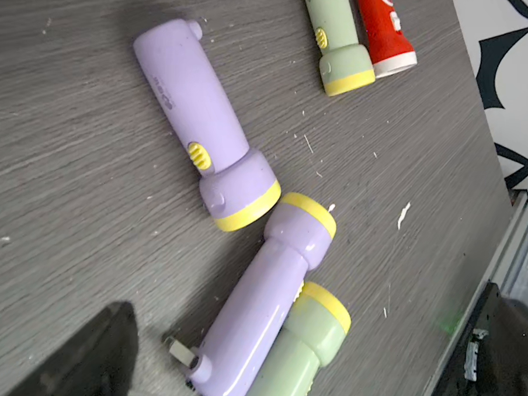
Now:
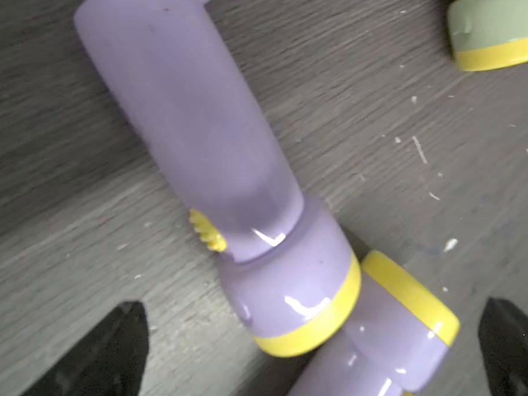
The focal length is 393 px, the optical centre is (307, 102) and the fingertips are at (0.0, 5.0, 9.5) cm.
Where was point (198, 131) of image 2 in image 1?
[196, 99]
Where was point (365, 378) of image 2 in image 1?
[286, 256]
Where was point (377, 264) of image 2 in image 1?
[288, 195]
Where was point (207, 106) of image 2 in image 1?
[201, 87]
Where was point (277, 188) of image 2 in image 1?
[235, 133]
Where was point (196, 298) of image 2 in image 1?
[181, 216]
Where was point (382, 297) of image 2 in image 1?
[294, 209]
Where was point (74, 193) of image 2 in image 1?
[116, 141]
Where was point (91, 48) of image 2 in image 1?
[141, 58]
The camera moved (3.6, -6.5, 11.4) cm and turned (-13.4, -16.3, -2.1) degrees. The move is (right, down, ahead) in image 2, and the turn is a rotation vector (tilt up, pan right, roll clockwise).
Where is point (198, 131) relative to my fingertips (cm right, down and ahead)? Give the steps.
Same point in image 1: (196, 99)
Lens distortion: small
With the camera's turn undone = (196, 99) rotated by (13.4, 16.3, 2.1) degrees = (311, 4)
Parallax in y = 4 - 131 = -127 px
Pixels from centre = 4 - 102 = -98 px
Depth = (focal length × move down - pixels from centre × move ahead) / parallax = (393 × (-6.5) - (-98) × 11.4) / (-127) = (-2554.5 - (-1117.2)) / (-127) = -1437.3 / (-127) = 11.3 cm
Right of the camera = (x - centre x) × depth / focal length = (198 - 307) × 11.3 / 393 = -3.1 cm
Down from the camera = (y - centre y) × depth / focal length = (131 - 102) × 11.3 / 393 = 0.8 cm
From the fingertips = (right, down, depth) - fingertips = (-3.1, 0.8, 11.3) - (0.0, 5.0, 9.5) = (-3.1, -4.2, 1.8) cm
Would closing now pinch that exact spot? no
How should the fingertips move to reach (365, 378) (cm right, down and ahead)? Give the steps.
Same point in image 1: (286, 256)
Lens distortion: small
With the camera's turn undone = (286, 256) rotated by (13.4, 16.3, 2.1) degrees = (394, 160)
Parallax in y = 160 - 378 = -218 px
Pixels from centre = 160 - 102 = 58 px
Depth = (focal length × move down - pixels from centre × move ahead) / parallax = (393 × (-6.5) - 58 × 11.4) / (-218) = (-2554.5 - 661.2) / (-218) = -3215.7 / (-218) = 14.8 cm
Right of the camera ≈ 2.2 cm
Down from the camera ≈ 9.8 cm
From the fingertips = (right, down, depth) - fingertips = (2.2, 9.8, 14.8) - (0.0, 5.0, 9.5) = (2.2, 4.8, 5.3) cm
Would closing now pinch that exact spot? no
